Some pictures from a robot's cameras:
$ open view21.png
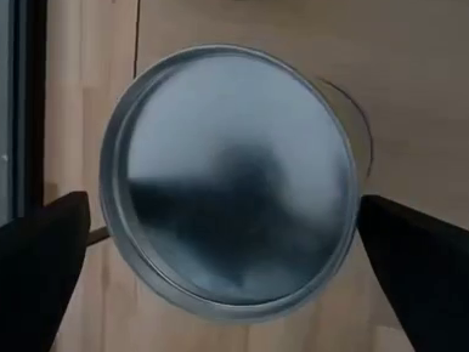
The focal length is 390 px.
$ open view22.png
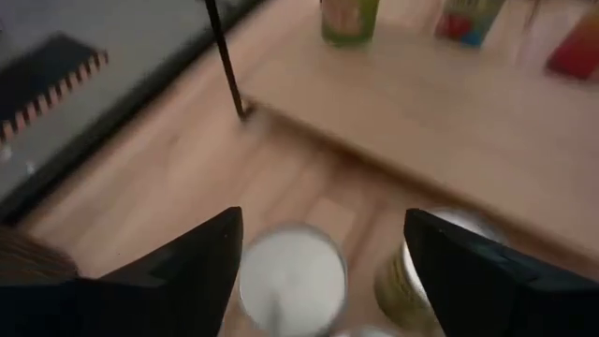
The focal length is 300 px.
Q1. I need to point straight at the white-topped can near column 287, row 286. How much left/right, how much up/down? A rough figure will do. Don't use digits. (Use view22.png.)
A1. two centimetres to the left, seven centimetres down

